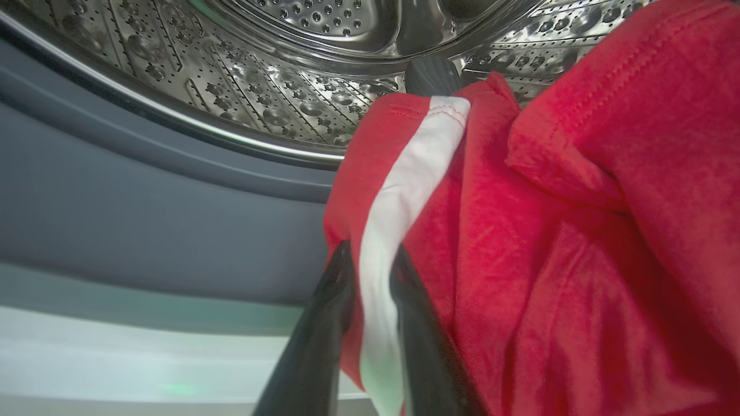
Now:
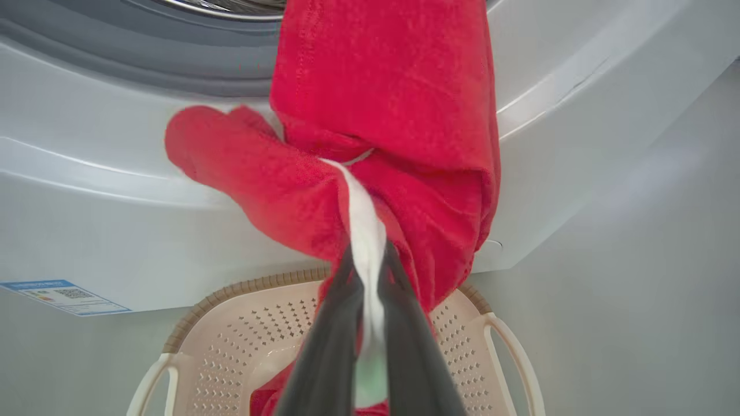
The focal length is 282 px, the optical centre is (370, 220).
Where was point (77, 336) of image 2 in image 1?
out of view
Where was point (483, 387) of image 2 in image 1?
out of view
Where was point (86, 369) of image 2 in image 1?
out of view
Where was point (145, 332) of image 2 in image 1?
out of view
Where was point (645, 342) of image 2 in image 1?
out of view
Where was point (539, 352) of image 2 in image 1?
out of view
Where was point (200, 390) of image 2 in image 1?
out of view
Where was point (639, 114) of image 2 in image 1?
out of view
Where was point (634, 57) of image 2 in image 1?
out of view
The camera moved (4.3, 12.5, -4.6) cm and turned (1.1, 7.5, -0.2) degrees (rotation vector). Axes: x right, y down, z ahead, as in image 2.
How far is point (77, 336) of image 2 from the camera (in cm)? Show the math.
In image 1: out of view, so can't triangulate
Depth by eye ≈ 33.9 cm
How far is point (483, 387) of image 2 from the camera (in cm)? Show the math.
In image 1: out of view, so can't triangulate
Depth by eye ≈ 27.3 cm
